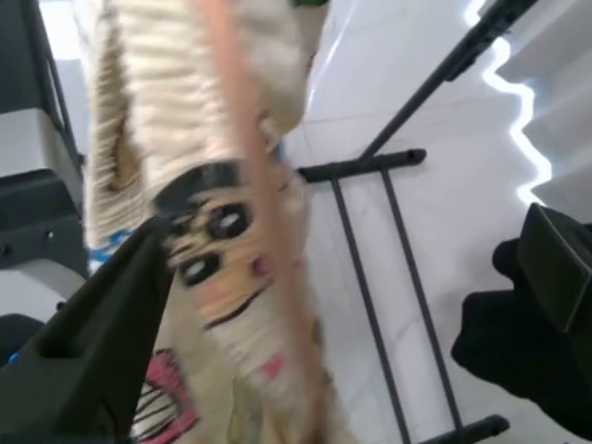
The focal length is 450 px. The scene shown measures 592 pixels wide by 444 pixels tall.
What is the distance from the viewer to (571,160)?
44.66 inches

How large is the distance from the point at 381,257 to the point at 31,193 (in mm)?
918

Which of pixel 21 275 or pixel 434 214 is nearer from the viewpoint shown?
pixel 21 275

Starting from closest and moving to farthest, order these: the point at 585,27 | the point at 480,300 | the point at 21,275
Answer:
the point at 21,275 → the point at 480,300 → the point at 585,27

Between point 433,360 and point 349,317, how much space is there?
0.790 ft

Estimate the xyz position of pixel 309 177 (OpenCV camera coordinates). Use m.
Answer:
(0.037, -0.114, 1.148)

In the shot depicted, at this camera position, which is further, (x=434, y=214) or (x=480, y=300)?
(x=434, y=214)

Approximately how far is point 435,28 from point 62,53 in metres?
0.990

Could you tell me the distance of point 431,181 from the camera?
1.216 meters

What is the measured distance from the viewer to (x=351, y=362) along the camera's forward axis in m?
1.093

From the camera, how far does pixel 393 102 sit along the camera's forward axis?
1242 mm

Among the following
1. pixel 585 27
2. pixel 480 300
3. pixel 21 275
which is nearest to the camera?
pixel 21 275

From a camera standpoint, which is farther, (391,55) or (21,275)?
(391,55)

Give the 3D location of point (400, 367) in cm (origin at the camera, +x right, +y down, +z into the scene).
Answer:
(26.2, 36.1, 110.5)

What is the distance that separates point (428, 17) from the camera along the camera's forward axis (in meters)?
1.299

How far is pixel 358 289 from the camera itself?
1.135 meters

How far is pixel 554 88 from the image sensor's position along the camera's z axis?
1.143 metres

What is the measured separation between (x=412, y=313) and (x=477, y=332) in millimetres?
424

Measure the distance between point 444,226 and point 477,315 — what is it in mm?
488

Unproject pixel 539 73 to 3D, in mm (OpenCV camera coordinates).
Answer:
(654, -399, 1178)

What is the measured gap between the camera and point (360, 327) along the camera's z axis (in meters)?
1.114

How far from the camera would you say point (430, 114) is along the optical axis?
49.43 inches

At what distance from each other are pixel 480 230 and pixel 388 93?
1.485ft
